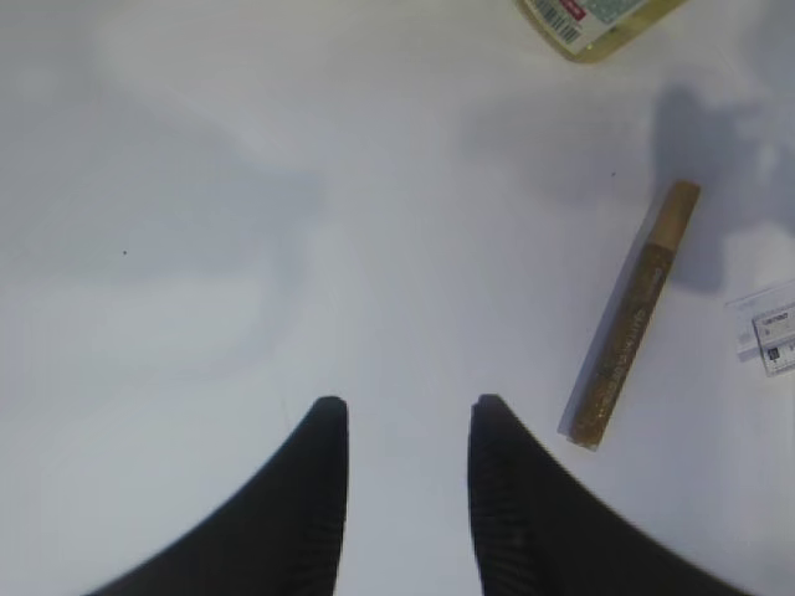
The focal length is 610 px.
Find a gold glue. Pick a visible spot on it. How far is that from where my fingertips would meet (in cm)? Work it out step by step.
Where the fingertips would meet: pixel (408, 438), depth ≈ 12.0 cm
Gold glue: pixel (631, 312), depth ≈ 28.0 cm
Forward = object depth - fingertip depth = 28.0 - 12.0 = 16.0 cm
Right of the fingertips ≈ 10.4 cm
Down from the fingertips ≈ -1.6 cm
Distance = √(forward² + right² + down²) = √(16.0² + 10.4² + (-1.6)²) = 19.1 cm
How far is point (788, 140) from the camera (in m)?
0.29
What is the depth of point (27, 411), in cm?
26.7
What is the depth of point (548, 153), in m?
0.28
